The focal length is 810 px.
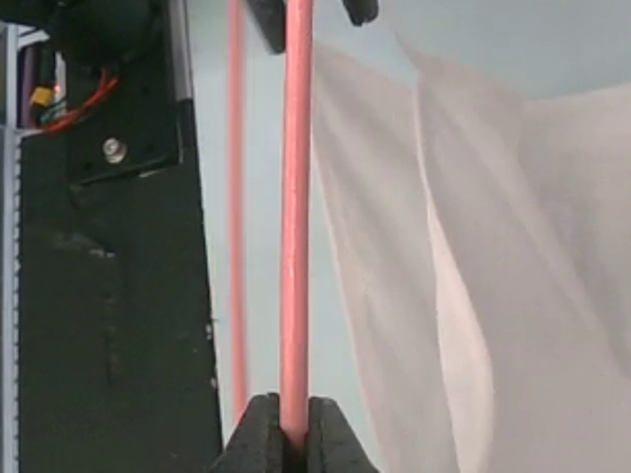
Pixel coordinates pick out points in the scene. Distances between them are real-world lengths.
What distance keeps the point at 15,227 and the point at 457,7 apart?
0.29 metres

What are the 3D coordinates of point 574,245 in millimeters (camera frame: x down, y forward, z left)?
(5, 389, -124)

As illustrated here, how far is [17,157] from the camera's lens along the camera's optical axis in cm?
50.7

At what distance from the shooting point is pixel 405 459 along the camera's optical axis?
1.226ft

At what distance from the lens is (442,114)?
435mm

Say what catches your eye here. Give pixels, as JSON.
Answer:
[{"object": "hanger rod", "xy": [297, 229]}]

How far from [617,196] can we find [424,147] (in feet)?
0.32

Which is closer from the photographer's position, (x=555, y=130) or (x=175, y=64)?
(x=555, y=130)

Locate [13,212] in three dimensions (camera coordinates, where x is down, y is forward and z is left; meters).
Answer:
(-0.014, 0.492, 0.185)

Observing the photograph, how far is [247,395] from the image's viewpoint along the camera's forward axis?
40.9 centimetres

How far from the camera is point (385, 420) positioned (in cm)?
38.3

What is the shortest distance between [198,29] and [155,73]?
0.130 ft

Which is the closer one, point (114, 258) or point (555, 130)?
point (555, 130)

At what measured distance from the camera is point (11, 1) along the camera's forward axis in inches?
16.93

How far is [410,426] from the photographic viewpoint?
379 millimetres

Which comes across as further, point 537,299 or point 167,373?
point 167,373

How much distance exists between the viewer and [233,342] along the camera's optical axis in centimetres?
42.2

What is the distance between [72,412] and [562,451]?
254 millimetres
